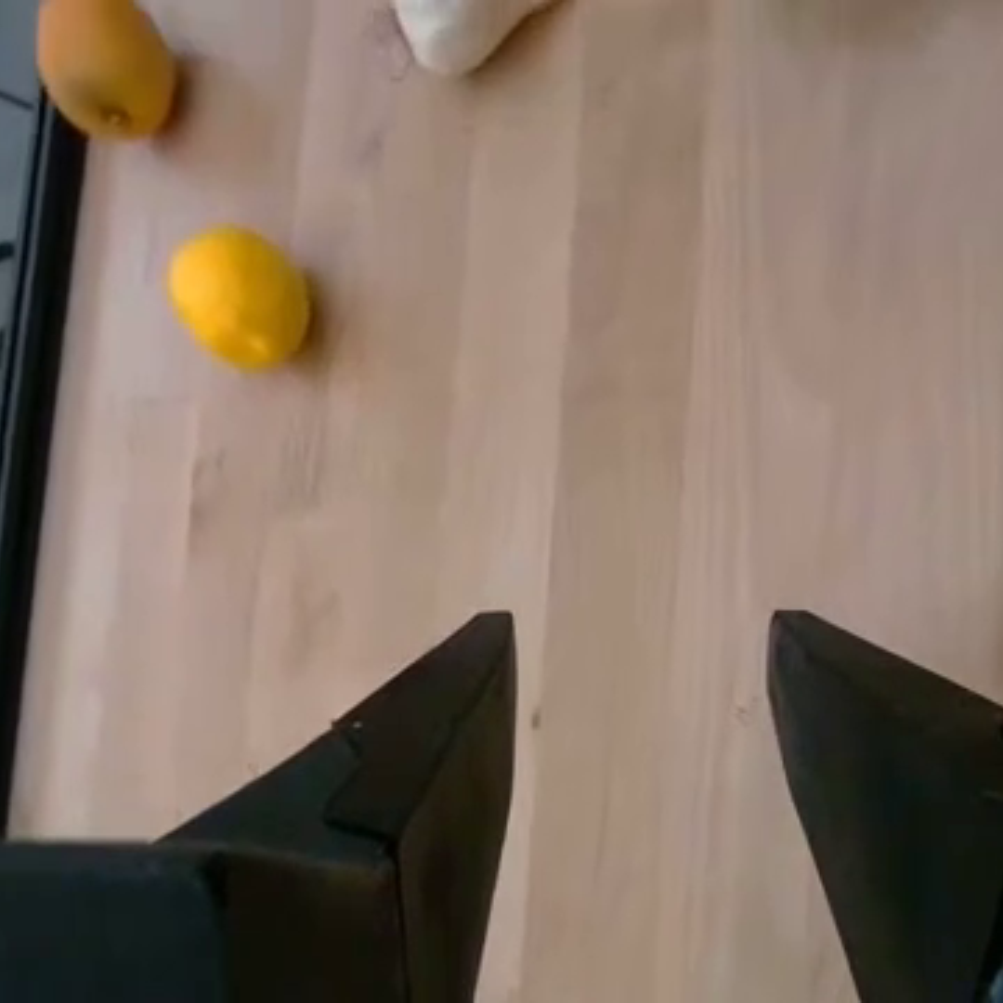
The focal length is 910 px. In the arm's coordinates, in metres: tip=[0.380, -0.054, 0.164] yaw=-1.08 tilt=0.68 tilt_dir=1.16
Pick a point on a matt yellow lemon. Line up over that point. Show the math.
Matt yellow lemon: pixel (238, 293)
Where the gripper would land: (863, 665)
Offset right in the picture ≈ -0.217 m
Offset up in the picture ≈ 0.142 m
Picture right, in the arm's axes = (cos(yaw), sin(yaw)) = (cos(-1.08), sin(-1.08)) = (0.471, -0.882)
Picture up, in the arm's axes = (-sin(yaw), cos(yaw)) = (0.882, 0.471)
Move = offset right × picture right + offset up × picture up = -0.217 × (0.471, -0.882) + 0.142 × (0.882, 0.471) = (0.023, 0.258) m
Goal = tip + move = (0.380, -0.054) + (0.023, 0.258) = (0.403, 0.204) m
Length of the move = √(0.023² + 0.258²) = 0.259 m
Lined up before the move (within 0.02 m)? 0.259 ≥ 0.02, so no
